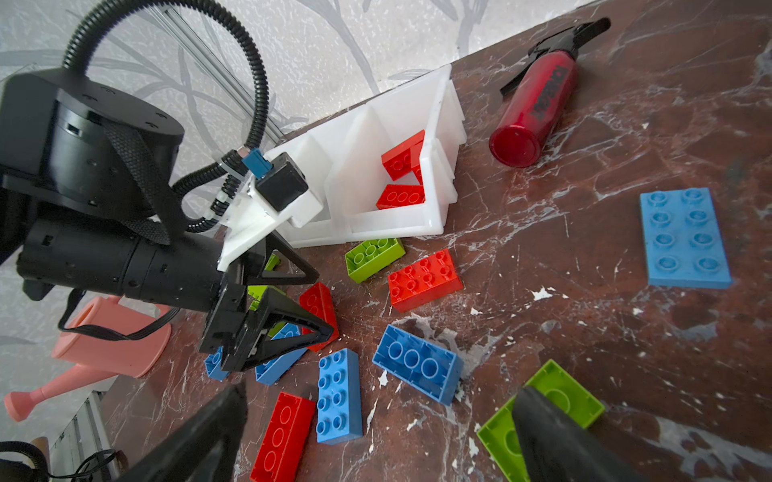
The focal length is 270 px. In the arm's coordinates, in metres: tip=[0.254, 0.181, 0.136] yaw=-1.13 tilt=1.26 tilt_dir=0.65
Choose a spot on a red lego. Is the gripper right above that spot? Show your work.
Red lego: pixel (427, 280)
Going straight down, the gripper lands at: (480, 446)
Error right in the image ≈ -0.010 m
Error up in the image ≈ 0.112 m
Image right, in the arm's axes = (cos(yaw), sin(yaw)) = (cos(-1.13), sin(-1.13)) = (0.427, -0.904)
Image up, in the arm's axes = (-sin(yaw), cos(yaw)) = (0.904, 0.427)
Move = error right · image right + error up · image up = -0.010 · (0.427, -0.904) + 0.112 · (0.904, 0.427) = (0.097, 0.057) m
Target = tip + move = (0.254, 0.181) + (0.097, 0.057) = (0.351, 0.238) m
Length of the move = √(0.097² + 0.057²) = 0.113 m
Lined up (within 0.02 m)? 0.113 ≥ 0.02, so no
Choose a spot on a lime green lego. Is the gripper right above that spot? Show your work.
Lime green lego: pixel (376, 253)
Going straight down, the gripper lands at: (480, 446)
Error right in the image ≈ -0.064 m
Error up in the image ≈ 0.165 m
Image right, in the arm's axes = (cos(yaw), sin(yaw)) = (cos(-1.13), sin(-1.13)) = (0.427, -0.904)
Image up, in the arm's axes = (-sin(yaw), cos(yaw)) = (0.904, 0.427)
Move = error right · image right + error up · image up = -0.064 · (0.427, -0.904) + 0.165 · (0.904, 0.427) = (0.122, 0.128) m
Target = tip + move = (0.254, 0.181) + (0.122, 0.128) = (0.376, 0.309) m
Length of the move = √(0.122² + 0.128²) = 0.177 m
Lined up (within 0.02 m)? 0.177 ≥ 0.02, so no
